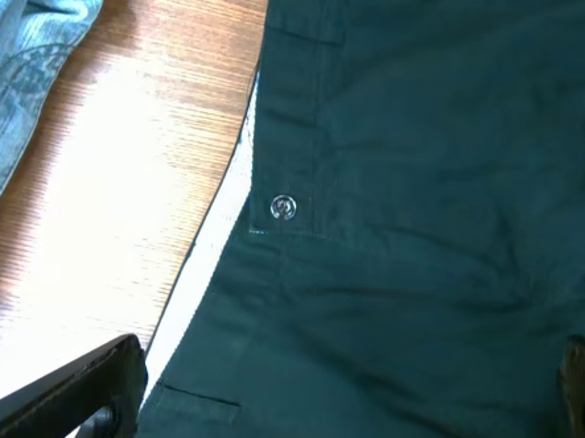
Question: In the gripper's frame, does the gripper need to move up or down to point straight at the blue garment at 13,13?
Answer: up

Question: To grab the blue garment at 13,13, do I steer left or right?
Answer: left

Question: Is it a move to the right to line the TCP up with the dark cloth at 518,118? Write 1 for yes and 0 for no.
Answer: 1

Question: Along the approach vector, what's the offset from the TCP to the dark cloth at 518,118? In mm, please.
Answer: 214 millimeters

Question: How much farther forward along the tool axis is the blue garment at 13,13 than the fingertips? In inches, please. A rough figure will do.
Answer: 6 inches

